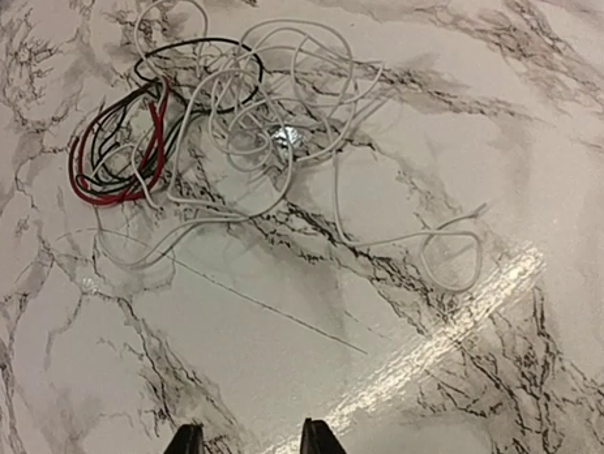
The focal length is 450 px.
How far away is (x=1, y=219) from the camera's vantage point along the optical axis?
0.297m

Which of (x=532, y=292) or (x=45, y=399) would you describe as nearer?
(x=532, y=292)

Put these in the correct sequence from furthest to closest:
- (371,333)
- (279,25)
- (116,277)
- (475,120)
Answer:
(279,25) > (116,277) > (475,120) > (371,333)

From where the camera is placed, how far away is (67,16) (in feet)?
1.254

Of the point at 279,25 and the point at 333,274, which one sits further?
the point at 279,25

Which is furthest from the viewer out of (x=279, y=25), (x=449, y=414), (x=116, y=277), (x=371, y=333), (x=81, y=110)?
(x=81, y=110)

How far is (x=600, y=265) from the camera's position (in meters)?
0.171

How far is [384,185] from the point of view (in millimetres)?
216

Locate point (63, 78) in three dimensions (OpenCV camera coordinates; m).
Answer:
(-0.206, -0.130, 0.338)

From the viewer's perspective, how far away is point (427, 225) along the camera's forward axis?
203mm

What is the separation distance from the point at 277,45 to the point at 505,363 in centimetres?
22.3

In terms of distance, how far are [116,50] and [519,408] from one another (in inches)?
14.35

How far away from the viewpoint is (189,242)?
0.237m

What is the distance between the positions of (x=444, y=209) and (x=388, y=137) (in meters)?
0.048

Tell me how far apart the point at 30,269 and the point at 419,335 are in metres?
0.250

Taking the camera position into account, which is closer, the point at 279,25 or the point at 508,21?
the point at 508,21

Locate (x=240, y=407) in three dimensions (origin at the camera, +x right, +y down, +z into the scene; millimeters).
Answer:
(-27, 84, 197)

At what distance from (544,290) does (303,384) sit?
0.374ft

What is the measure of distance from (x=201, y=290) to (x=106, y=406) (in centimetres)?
8.6

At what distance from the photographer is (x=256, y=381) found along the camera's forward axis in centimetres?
19.9

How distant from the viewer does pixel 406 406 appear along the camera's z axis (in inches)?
6.97

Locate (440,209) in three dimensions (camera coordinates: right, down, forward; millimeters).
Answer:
(65, -8, 203)

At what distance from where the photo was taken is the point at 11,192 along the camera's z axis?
0.306 meters
